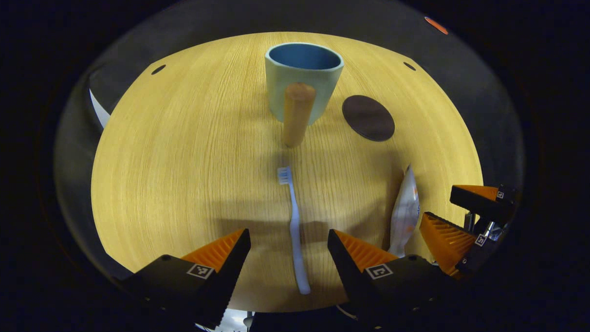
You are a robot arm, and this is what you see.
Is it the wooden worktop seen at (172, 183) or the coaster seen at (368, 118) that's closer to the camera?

wooden worktop

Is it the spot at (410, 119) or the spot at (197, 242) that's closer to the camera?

spot at (197, 242)

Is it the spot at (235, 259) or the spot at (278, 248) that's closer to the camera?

spot at (235, 259)

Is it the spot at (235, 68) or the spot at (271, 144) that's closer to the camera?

spot at (271, 144)

